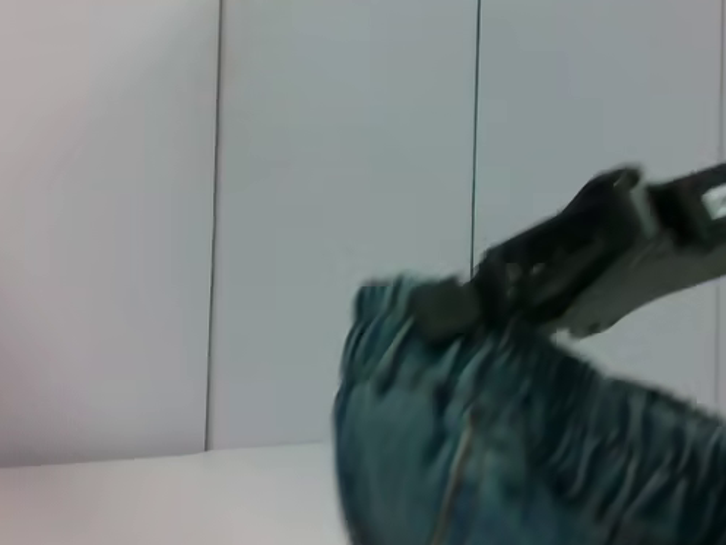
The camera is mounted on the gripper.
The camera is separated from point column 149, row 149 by 106 cm.
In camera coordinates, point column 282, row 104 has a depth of 114 cm.
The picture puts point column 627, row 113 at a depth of 107 cm.
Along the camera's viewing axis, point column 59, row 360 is 102 cm out.
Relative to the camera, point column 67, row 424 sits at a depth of 102 cm.
